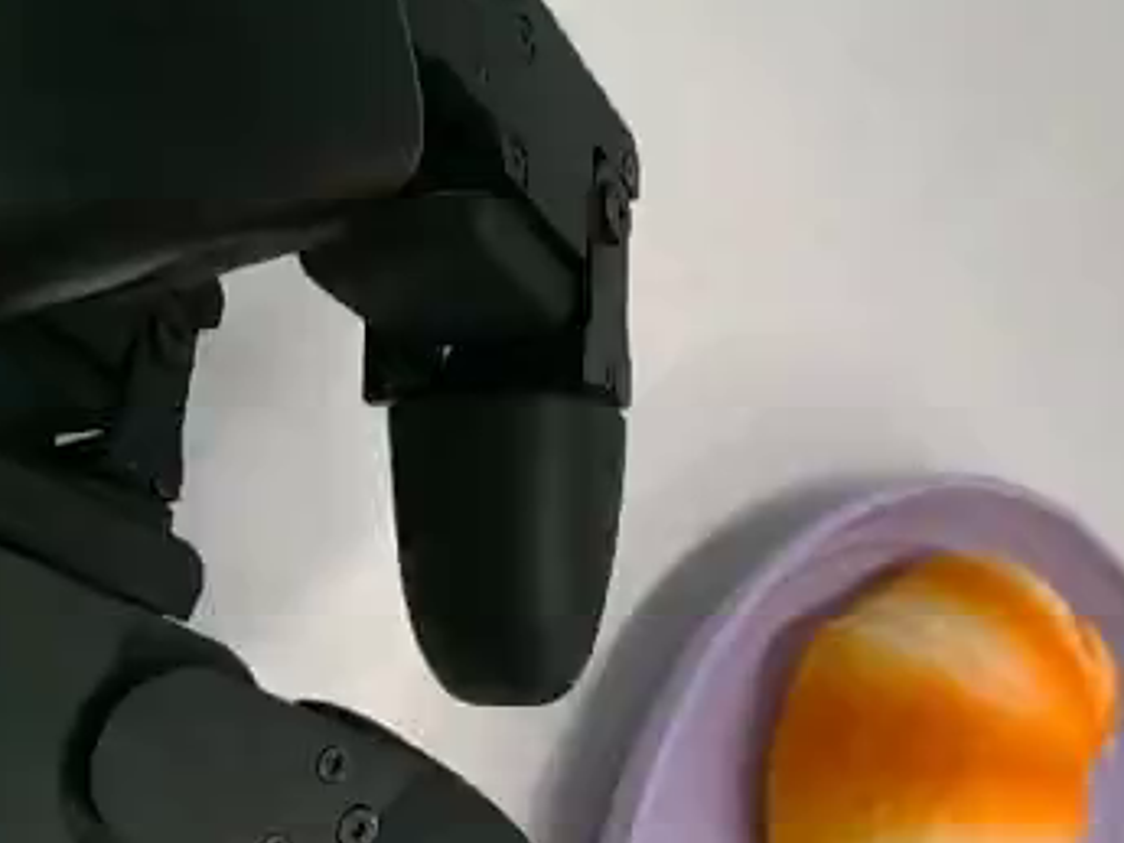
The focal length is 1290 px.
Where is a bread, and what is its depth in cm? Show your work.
Location: (949, 714)
Endpoints: (768, 778), (1082, 835)
Size in the image = sqrt((1082 - 768)**2 + (835 - 778)**2) = 319 px
True size ~ 6.0 cm
Distance = focal length * true size / size in the image = 1290 * 6.0 / 319 = 24.3 cm
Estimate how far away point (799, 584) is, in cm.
26.9
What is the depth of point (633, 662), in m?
0.256
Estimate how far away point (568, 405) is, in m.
0.133
